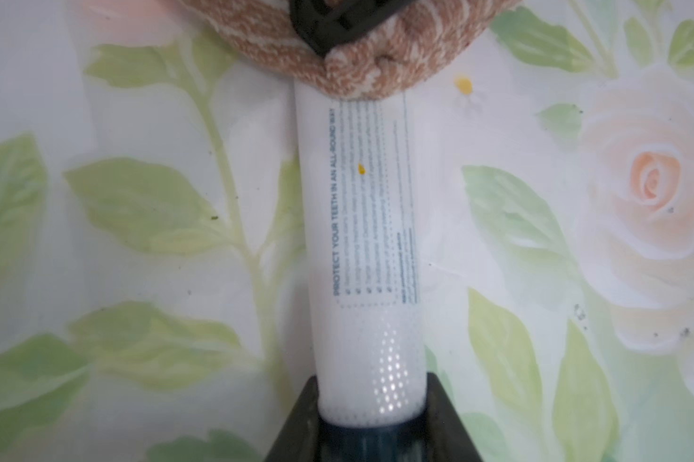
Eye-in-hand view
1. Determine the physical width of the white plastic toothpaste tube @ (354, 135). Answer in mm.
33 millimetres
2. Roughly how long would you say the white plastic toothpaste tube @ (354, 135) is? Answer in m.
0.087 metres
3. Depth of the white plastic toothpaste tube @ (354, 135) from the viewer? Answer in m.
0.100 metres
